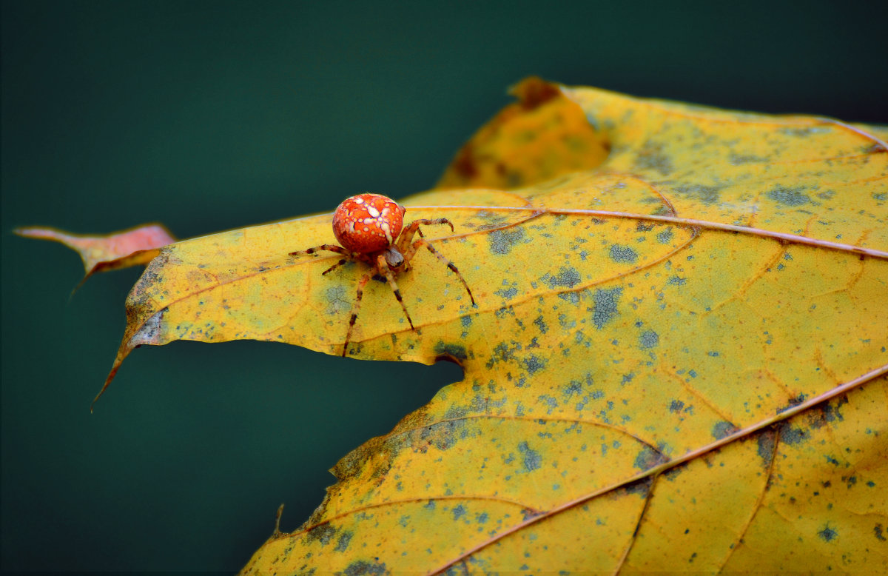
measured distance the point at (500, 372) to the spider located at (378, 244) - 2.2 centimetres
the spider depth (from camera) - 7.4 centimetres
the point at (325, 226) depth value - 7.6 centimetres
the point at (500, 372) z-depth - 6.5 centimetres
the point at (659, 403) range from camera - 6.2 centimetres
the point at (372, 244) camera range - 7.3 centimetres
